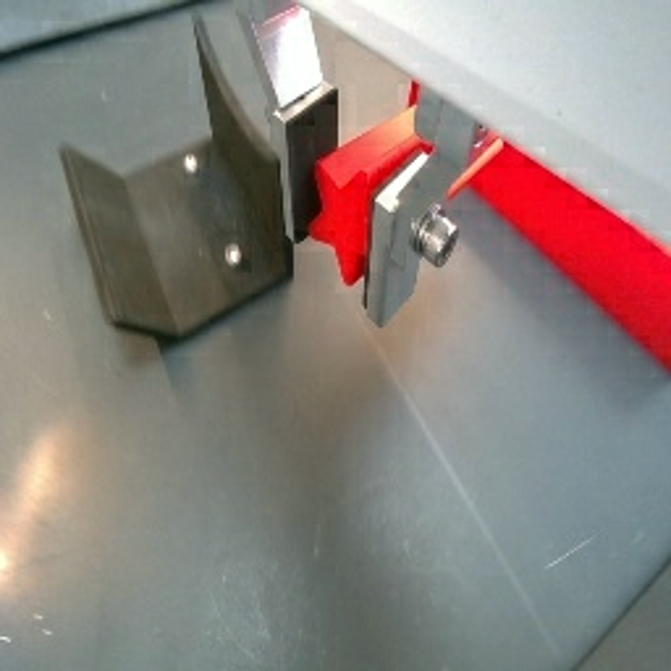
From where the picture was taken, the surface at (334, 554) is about 0.20 m away.
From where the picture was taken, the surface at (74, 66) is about 0.36 m away.
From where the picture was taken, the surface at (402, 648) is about 0.18 m away.
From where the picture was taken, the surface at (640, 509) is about 0.21 m away.
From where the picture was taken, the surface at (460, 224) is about 0.29 m away.
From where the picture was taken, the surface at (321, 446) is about 0.22 m away.
